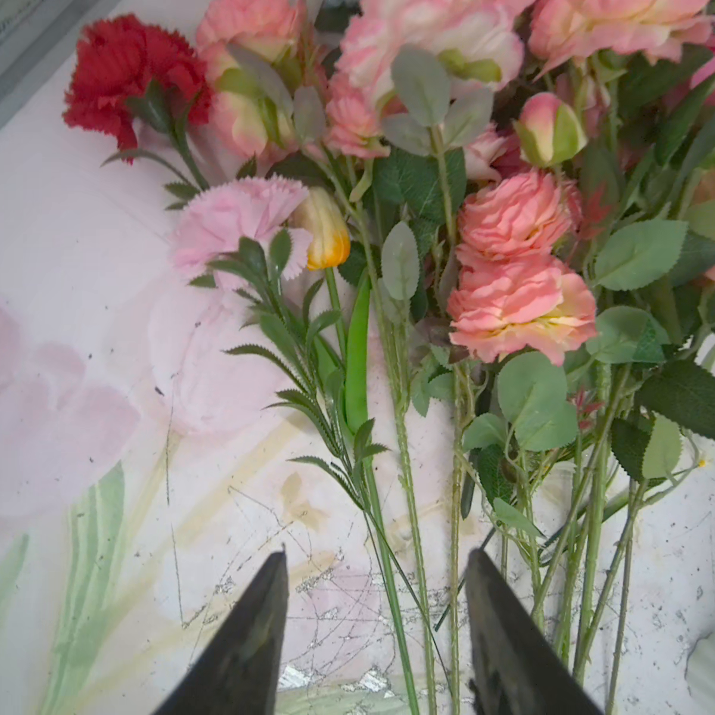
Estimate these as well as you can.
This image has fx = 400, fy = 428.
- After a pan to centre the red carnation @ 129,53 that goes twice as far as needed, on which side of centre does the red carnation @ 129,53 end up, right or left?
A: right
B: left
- A
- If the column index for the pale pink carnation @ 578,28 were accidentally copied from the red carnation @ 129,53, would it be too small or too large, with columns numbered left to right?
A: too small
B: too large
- A
